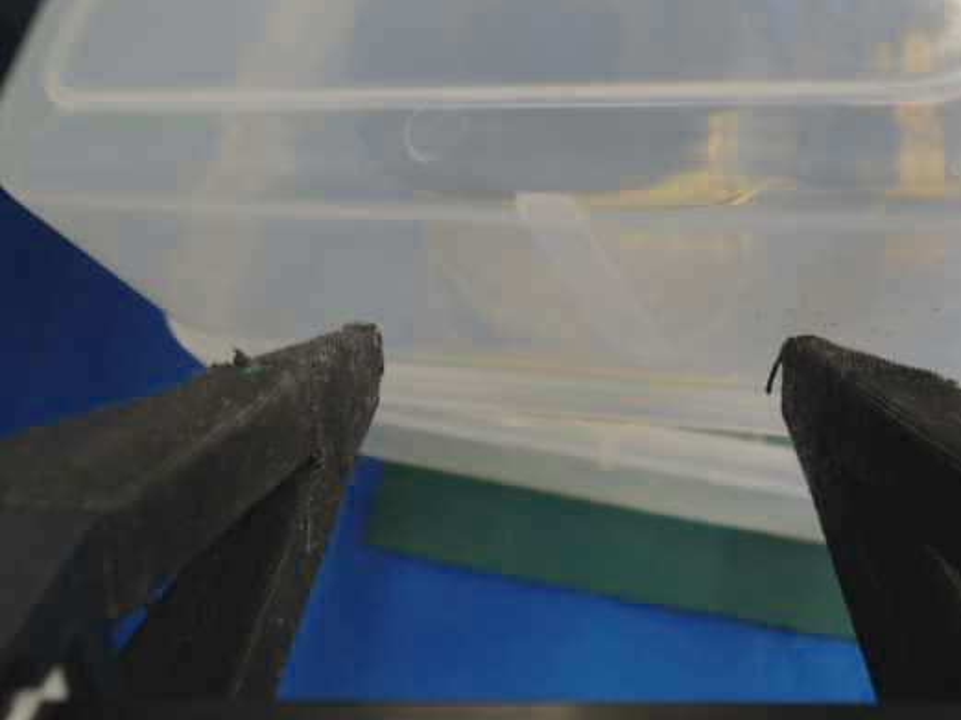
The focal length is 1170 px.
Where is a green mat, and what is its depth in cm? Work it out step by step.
Location: (609, 540)
Endpoints: (605, 596), (621, 509)
Size in pixels = √((621 - 605)² + (596 - 509)²) = 88 px
Actual size ≈ 2.2 cm
Distance from the camera = focal length · actual size / size in pixels = 1170 · 2.2 / 88 = 29.2 cm
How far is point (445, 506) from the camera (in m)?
0.301
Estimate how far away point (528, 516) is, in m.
0.297
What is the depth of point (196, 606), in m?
0.129
